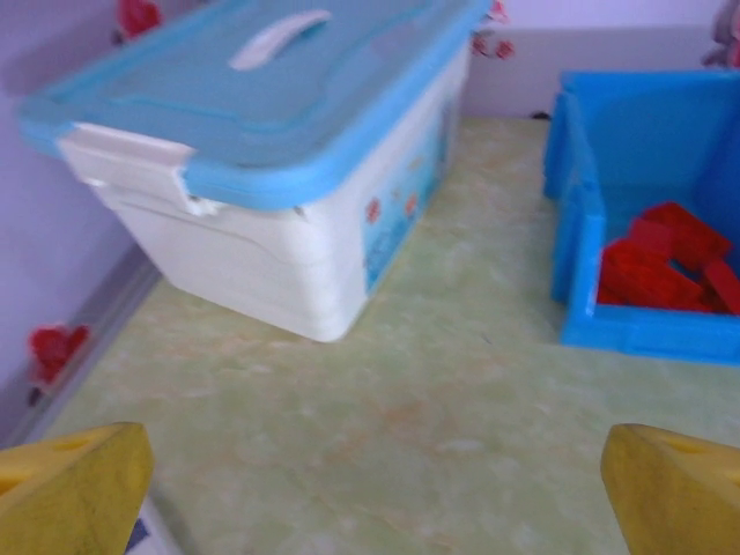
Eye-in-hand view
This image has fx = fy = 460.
(1) How far into the scene is the spot at pixel [512, 498], counting from the camera?
Solution: ~0.274 meters
(2) Tell me the distance between the spot at pixel [384, 152] and the spot at pixel [512, 498].
Solution: ~0.233 meters
(3) Work out which of the spot at pixel [256, 415] and the spot at pixel [502, 485] is closer to the camera.
Solution: the spot at pixel [502, 485]
(4) Estimate how far from the lens the spot at pixel [384, 152] is.
Solution: ~0.301 meters
